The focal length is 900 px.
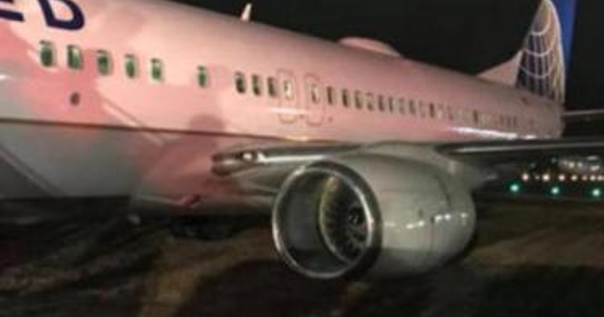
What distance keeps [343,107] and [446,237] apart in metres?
4.19

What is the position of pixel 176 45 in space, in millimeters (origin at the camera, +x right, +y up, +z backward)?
(-1243, 1115, -8931)

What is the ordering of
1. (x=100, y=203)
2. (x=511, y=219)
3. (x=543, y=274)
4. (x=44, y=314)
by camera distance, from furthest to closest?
(x=511, y=219) → (x=543, y=274) → (x=100, y=203) → (x=44, y=314)

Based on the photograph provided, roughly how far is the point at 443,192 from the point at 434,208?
27 cm

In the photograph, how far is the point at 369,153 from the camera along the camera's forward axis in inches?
328

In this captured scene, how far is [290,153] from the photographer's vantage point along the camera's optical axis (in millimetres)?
8742

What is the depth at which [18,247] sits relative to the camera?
10.7m

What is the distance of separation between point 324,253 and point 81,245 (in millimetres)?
3818

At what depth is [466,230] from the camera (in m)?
7.92

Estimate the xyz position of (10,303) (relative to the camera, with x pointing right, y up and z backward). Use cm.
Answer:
(-238, -118, -734)

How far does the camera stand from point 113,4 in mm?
8532

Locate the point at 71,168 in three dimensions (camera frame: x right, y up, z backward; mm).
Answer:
(-1970, -83, -7706)

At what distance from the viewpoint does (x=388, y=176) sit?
7750 millimetres

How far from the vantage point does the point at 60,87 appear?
7.57m

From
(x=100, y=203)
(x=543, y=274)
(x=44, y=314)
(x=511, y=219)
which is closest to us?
(x=44, y=314)

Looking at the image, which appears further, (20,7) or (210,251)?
(210,251)

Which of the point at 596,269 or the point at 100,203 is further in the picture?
the point at 596,269

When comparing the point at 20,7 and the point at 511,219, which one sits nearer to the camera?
the point at 20,7

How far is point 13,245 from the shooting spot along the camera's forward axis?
1091 cm

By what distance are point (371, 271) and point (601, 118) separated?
41.5 ft

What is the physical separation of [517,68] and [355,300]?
1345cm

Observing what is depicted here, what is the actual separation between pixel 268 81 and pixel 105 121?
2652 mm

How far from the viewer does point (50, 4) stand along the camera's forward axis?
7755 millimetres
